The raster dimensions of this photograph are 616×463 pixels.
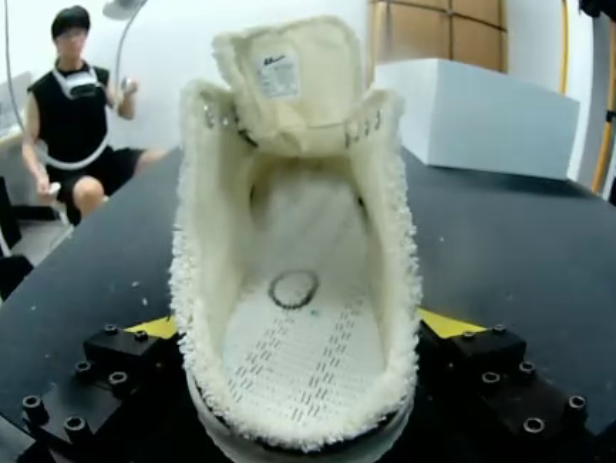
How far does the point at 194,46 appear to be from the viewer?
1301mm

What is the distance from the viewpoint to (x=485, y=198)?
0.279 m

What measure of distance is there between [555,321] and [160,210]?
0.297 m

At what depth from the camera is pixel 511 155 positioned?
1.186 feet

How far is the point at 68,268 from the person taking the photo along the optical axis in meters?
0.154

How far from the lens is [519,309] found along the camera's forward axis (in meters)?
0.136

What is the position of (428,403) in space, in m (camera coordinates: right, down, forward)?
(0.045, 0.065, 0.093)

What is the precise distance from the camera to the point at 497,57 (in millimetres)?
1218

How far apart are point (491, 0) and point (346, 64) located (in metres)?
1.782

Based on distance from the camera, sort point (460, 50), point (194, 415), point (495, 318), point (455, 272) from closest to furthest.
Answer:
point (194, 415) → point (495, 318) → point (455, 272) → point (460, 50)

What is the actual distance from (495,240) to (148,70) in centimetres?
179.5

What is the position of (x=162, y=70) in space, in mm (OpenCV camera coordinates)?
(-809, -875, 1358)

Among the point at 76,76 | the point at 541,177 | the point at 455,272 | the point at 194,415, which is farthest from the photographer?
the point at 76,76

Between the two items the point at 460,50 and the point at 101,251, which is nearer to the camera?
the point at 101,251

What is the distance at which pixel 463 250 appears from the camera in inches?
7.61

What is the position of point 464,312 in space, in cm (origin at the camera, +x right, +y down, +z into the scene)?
(8.1, 4.4, 13.9)

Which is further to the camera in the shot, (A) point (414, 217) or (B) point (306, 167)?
(A) point (414, 217)

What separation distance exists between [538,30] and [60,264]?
6.165 feet

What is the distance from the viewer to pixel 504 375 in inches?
2.37

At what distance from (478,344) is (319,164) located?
0.483 ft

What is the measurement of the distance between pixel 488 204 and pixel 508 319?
0.172 meters

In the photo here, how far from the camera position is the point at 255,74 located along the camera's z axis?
0.509 ft

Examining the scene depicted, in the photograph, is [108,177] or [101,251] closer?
[101,251]
